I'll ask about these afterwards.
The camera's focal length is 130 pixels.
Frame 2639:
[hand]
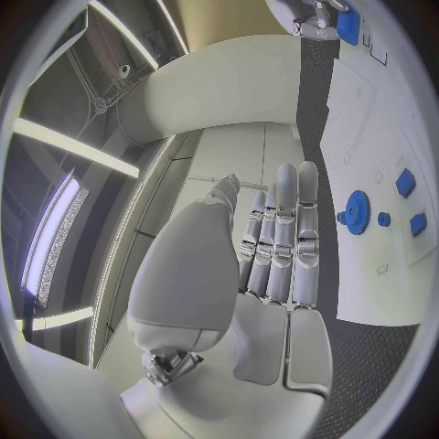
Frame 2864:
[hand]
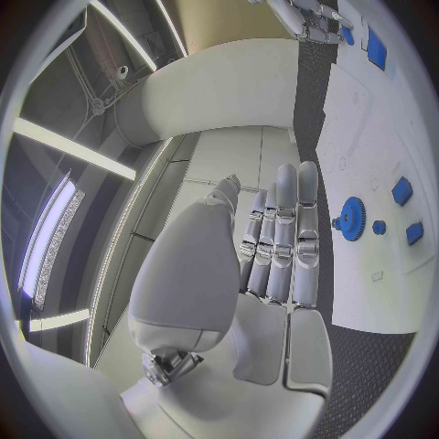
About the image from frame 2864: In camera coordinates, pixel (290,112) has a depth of 0.97 m.
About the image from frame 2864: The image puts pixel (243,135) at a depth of 1.42 m.
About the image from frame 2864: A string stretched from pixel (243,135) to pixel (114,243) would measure 2.00 m.
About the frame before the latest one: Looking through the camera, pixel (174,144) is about 2.17 m away.
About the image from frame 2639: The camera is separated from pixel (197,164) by 1.43 m.
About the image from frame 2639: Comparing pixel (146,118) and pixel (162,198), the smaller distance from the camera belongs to pixel (146,118).
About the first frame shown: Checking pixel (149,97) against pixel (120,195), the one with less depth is pixel (149,97).
